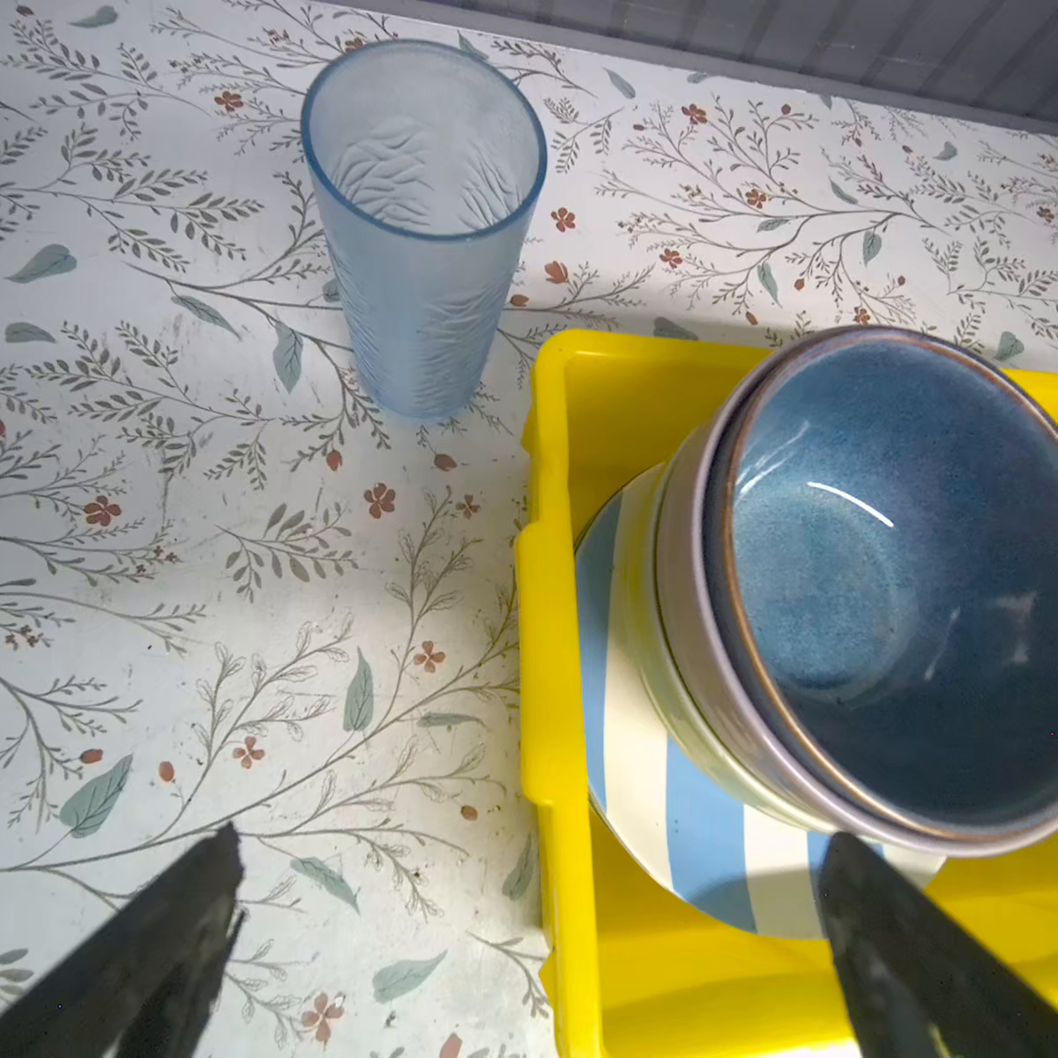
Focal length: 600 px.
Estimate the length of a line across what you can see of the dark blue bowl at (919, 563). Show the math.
Real span: about 14.0 cm
Edges: (888, 328), (950, 836)
Span in pixels = sqrt((950 - 888)^2 + (836 - 328)^2) = 512 px
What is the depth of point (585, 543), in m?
0.27
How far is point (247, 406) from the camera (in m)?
0.31
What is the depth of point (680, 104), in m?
0.43
